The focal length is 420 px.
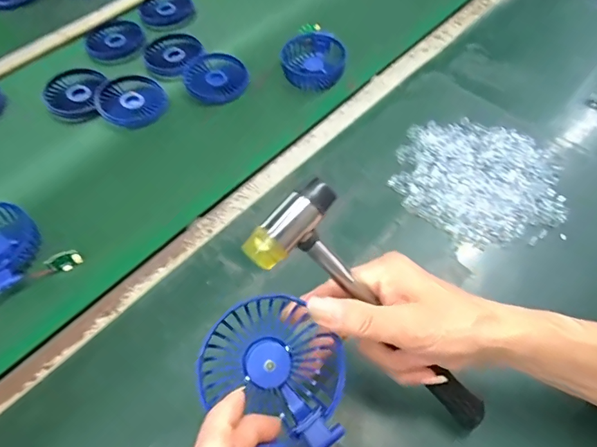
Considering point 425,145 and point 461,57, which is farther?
point 461,57

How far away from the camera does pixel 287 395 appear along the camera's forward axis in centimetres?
27.7

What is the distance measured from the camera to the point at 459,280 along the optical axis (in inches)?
16.52

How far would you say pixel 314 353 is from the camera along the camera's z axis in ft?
0.938

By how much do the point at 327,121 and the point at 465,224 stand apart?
0.216m

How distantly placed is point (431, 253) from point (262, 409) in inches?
9.61

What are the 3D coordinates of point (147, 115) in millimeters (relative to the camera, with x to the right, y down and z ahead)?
(-196, -140, 545)

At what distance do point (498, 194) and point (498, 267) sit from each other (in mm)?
81

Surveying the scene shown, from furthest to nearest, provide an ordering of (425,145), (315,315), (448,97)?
1. (448,97)
2. (425,145)
3. (315,315)

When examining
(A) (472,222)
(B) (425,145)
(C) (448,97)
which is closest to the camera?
(A) (472,222)

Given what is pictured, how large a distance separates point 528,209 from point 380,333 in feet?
0.970

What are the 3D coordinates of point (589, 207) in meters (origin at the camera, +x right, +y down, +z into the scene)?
(0.314, -0.018, 0.453)

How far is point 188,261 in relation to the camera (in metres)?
0.430

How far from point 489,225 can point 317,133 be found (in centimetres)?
22.9

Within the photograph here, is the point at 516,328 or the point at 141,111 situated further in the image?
the point at 141,111

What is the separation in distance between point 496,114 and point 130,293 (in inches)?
18.91

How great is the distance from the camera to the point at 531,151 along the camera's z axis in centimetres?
48.8

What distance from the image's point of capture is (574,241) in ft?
1.426

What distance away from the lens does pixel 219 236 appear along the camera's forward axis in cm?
44.1

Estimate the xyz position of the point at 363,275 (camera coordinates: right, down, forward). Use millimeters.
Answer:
(43, 34, 279)

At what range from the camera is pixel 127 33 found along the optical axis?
63.2 cm

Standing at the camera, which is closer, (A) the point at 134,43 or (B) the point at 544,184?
(B) the point at 544,184

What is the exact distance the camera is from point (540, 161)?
478mm
